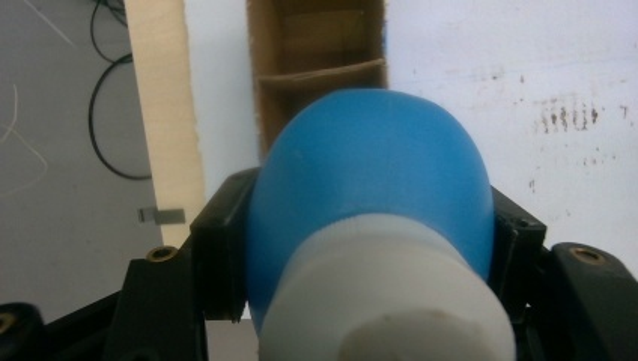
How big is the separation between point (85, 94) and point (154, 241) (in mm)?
572

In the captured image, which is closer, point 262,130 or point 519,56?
point 262,130

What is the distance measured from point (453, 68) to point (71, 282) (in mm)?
1509

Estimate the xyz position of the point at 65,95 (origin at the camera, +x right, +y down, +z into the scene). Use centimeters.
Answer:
(-89.0, -30.0, 113.6)

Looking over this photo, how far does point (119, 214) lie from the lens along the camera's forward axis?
3.922 ft

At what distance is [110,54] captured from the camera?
1103mm

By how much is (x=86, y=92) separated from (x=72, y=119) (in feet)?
0.365

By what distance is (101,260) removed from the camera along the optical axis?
123.0 cm

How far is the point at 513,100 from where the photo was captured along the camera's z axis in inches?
15.19

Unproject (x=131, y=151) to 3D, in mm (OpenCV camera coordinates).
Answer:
(-668, -106, 1156)

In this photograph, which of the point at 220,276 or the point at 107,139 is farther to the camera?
the point at 107,139

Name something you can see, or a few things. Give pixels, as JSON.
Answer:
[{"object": "bottle", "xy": [369, 172]}]

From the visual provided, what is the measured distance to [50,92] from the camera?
1.138 m

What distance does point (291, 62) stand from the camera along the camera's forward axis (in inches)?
15.64

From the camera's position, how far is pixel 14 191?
1203 millimetres

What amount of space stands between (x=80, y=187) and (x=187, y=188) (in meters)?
1.005

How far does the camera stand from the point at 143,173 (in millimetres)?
1167

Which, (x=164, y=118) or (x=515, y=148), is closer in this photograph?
(x=515, y=148)
